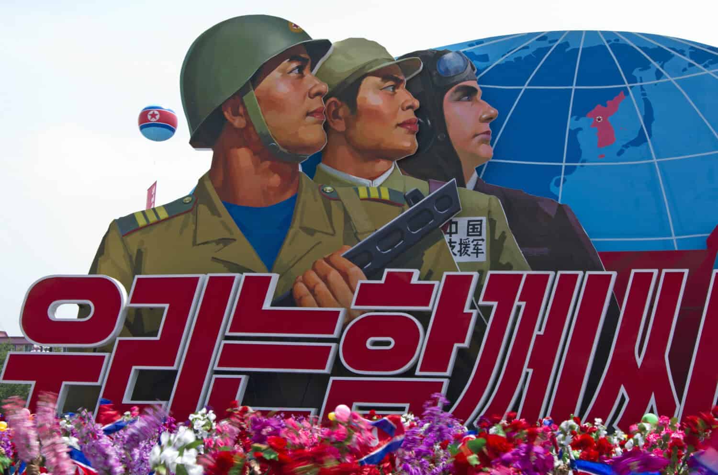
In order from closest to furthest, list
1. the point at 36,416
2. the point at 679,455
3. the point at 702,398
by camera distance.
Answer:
1. the point at 36,416
2. the point at 679,455
3. the point at 702,398

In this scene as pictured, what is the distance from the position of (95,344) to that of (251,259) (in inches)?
112

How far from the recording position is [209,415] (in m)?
9.67

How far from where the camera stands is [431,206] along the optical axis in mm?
12250

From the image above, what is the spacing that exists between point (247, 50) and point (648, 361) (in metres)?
8.12

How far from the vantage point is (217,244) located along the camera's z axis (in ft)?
40.8

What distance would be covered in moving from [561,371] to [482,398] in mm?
1265

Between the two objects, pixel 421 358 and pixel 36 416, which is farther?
pixel 421 358

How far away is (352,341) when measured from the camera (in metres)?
11.8

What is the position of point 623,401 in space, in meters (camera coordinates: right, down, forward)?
(3.95, 2.44, 11.27)

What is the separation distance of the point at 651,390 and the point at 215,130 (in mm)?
8067

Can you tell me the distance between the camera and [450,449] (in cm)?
454

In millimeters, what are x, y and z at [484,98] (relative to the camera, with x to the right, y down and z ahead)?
(2119, -2354, 12797)

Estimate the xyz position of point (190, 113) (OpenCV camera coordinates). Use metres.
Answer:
(-2.89, -2.12, 12.95)

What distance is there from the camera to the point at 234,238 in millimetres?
12375

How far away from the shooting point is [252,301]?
1202 centimetres

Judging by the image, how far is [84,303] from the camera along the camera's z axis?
12.4 m

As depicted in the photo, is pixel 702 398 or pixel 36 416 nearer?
pixel 36 416

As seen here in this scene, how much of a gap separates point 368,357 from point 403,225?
86.4 inches

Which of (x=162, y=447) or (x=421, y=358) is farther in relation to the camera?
(x=421, y=358)

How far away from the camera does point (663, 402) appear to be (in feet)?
36.6

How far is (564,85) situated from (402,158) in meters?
2.97

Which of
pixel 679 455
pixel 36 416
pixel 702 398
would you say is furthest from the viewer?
pixel 702 398
